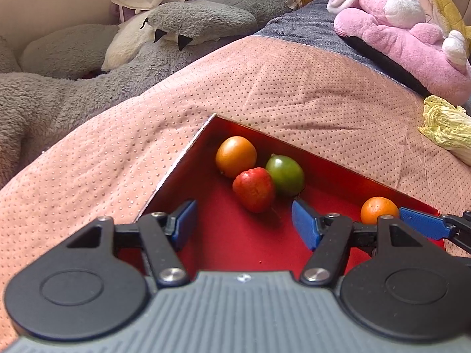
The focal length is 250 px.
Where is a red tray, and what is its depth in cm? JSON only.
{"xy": [231, 238], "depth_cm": 16.1}
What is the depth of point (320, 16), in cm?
62.8
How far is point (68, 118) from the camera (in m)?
0.476
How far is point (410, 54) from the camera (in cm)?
37.1
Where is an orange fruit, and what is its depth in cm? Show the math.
Location: (236, 153)
Opposite edges: (217, 166), (253, 145)
Size in pixels = sqrt((253 - 217)^2 + (166 - 145)^2) = 42 px
Physical size: about 3.1 cm
Distance = focal length * physical size / size in pixels = 250 * 3.1 / 42 = 18.5 cm
